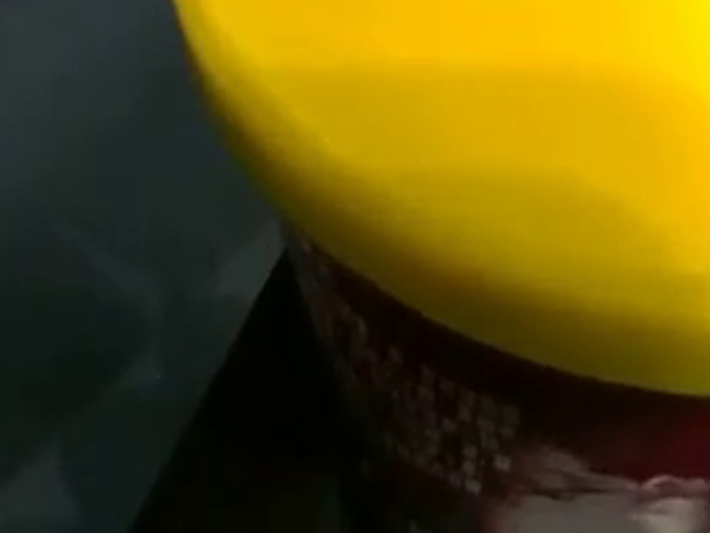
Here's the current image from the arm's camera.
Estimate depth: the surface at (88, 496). Depth: 25.1 cm.
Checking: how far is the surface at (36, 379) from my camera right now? 27.0 cm.
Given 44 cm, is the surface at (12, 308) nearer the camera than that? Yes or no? Yes
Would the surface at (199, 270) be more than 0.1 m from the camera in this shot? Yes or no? Yes
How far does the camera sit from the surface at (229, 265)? Approximately 28.9 cm.
